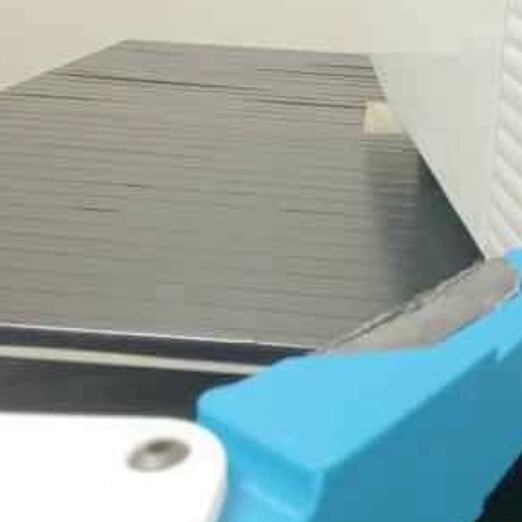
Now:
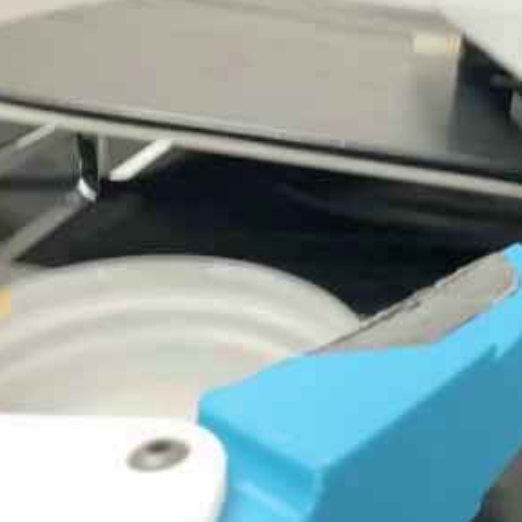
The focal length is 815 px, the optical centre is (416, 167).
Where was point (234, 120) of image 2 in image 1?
[97, 317]
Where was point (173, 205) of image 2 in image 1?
hidden
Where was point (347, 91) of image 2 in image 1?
[272, 218]
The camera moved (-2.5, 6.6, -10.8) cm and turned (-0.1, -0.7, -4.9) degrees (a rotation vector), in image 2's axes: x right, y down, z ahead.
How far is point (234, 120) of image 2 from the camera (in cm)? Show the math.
Match in image 1: (97, 317)
Lens distortion: small
With the camera's turn undone = (97, 317) rotated by (0.1, 0.7, 4.9) degrees = (97, 288)
Shift in y = 288 - 120 = 168 px
Pixels from centre = 288 - 167 = 121 px
Depth = (focal length × move down - pixels from centre × move ahead) / shift = (815 × 6.6 - 121 × (-10.8)) / 168 = (5379 - (-1306.8)) / 168 = 6685.8 / 168 = 39.8 cm
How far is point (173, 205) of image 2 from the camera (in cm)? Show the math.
Match in image 1: hidden, so can't triangulate
Depth by eye ≈ 77.6 cm
